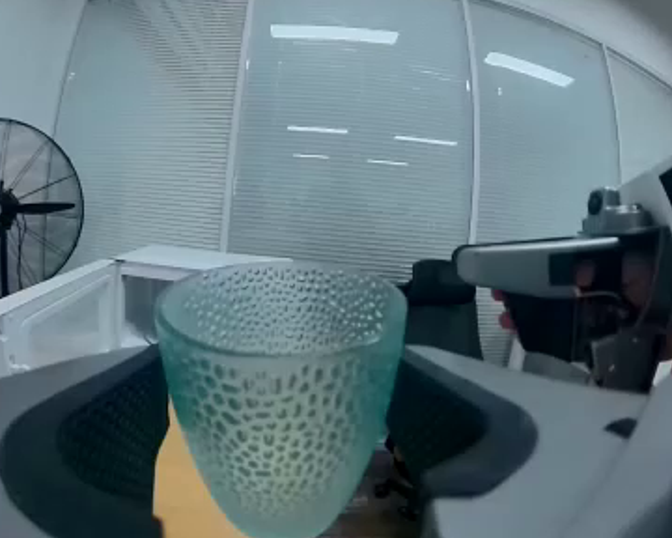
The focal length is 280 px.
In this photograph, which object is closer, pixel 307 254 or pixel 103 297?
pixel 103 297

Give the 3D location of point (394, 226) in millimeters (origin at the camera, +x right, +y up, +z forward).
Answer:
(254, 175, 1214)

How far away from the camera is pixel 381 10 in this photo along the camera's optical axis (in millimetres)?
1021

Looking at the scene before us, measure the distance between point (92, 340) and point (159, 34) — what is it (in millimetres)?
1433

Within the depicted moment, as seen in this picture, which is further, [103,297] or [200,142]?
[200,142]

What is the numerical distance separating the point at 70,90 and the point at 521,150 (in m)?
2.360

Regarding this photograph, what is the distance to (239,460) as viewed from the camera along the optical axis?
67mm

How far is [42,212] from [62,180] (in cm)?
17.2

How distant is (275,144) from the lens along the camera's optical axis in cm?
108.9

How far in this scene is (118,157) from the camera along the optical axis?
0.995m

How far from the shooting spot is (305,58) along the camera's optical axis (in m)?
1.028

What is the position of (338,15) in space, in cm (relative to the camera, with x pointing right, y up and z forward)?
(7.0, 116.0, 100.3)

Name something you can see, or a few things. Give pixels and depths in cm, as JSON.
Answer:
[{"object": "cup", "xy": [280, 393], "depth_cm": 6.0}]

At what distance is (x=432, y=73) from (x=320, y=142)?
63.6cm

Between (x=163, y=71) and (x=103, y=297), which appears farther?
(x=163, y=71)

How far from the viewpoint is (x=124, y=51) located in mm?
879

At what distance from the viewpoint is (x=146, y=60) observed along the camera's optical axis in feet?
3.003

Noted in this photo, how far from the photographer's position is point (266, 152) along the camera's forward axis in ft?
3.577
